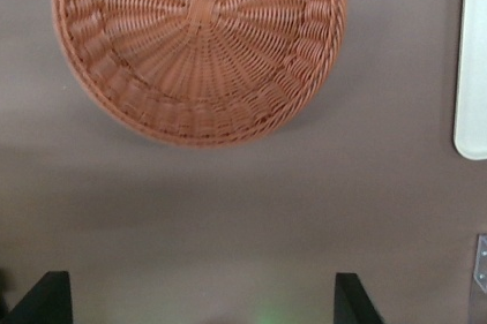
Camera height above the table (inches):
20.2
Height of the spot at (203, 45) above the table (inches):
0.6
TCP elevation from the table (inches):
15.1
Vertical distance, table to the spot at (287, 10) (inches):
0.6
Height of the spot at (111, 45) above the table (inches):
0.6
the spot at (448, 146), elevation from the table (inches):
0.0
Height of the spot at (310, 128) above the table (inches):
0.0
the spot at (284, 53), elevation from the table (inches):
0.7
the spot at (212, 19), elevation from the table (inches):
0.7
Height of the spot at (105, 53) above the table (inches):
0.9
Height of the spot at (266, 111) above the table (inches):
1.7
